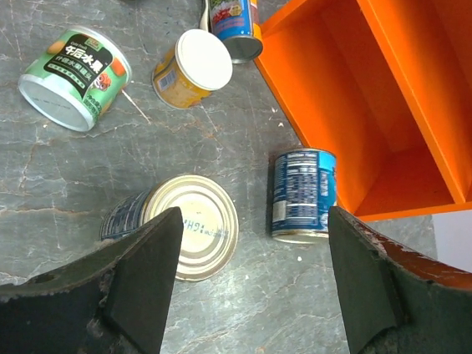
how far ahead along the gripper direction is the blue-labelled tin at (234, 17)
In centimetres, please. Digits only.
33
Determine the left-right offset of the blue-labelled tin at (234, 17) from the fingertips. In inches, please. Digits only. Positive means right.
-1
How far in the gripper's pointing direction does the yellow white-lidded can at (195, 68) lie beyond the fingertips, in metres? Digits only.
0.22
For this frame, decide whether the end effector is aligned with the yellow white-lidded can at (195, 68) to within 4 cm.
No.
